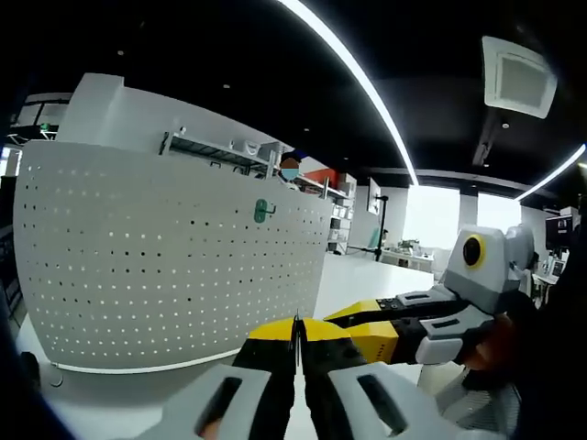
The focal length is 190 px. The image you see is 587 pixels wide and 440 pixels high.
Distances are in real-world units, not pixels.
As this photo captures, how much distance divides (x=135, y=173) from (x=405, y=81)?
2811 millimetres

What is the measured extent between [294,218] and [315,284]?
218 millimetres

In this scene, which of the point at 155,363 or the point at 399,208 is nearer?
the point at 155,363

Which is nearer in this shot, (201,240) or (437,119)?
(201,240)

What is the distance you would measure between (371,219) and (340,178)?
1551mm

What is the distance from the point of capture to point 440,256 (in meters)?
4.062

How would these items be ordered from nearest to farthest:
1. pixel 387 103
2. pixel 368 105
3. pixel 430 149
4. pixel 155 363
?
pixel 155 363 < pixel 387 103 < pixel 368 105 < pixel 430 149

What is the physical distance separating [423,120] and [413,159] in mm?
1642

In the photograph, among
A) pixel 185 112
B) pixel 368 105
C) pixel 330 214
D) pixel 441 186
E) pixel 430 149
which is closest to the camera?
pixel 330 214

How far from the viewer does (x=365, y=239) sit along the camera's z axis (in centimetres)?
536.5

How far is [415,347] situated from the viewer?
88mm

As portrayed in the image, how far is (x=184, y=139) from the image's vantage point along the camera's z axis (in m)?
1.787

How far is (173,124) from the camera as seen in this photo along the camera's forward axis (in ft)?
6.582

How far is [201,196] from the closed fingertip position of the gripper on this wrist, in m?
0.226

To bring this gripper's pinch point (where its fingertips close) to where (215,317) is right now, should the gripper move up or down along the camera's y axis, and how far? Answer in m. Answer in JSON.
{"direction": "down", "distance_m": 0.117}

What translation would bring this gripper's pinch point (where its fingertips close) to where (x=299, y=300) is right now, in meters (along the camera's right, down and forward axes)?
(0.013, 0.141, 0.364)

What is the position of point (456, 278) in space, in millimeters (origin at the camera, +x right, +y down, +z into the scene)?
(145, 46, 126)

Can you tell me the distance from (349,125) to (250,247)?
3493 mm

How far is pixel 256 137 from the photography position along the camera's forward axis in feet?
10.227

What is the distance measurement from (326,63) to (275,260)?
2.390 metres

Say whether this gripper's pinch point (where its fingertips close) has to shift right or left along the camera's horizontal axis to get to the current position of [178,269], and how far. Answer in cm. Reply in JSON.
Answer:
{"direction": "left", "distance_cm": 17.8}

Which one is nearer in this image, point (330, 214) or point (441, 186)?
point (330, 214)

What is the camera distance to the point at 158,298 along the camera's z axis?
231 millimetres

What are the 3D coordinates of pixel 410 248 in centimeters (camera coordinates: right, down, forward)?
(219.4, 40.9, 324.1)

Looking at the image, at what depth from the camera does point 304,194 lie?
44.5 centimetres

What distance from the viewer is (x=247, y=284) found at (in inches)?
14.12

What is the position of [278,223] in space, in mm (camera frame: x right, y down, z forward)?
(-35, -9, 397)
